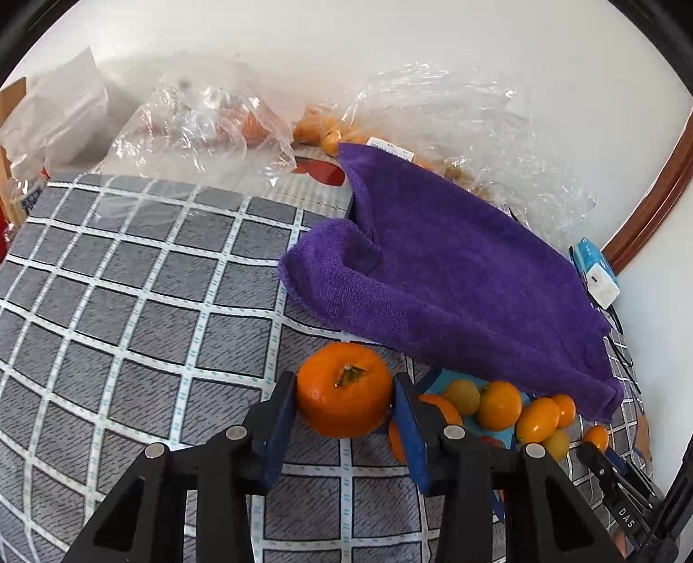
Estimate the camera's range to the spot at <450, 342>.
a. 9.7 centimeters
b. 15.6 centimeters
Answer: b. 15.6 centimeters
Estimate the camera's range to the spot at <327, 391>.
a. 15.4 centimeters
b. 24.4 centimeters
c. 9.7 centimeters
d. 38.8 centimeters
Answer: c. 9.7 centimeters
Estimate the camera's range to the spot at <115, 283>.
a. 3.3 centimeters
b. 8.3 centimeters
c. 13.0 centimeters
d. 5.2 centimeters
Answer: c. 13.0 centimeters
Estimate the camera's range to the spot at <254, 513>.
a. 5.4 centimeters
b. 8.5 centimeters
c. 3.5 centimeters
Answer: b. 8.5 centimeters
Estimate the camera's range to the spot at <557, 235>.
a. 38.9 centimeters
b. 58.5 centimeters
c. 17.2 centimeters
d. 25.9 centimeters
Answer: a. 38.9 centimeters
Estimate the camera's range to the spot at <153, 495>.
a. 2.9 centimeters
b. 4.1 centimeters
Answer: b. 4.1 centimeters
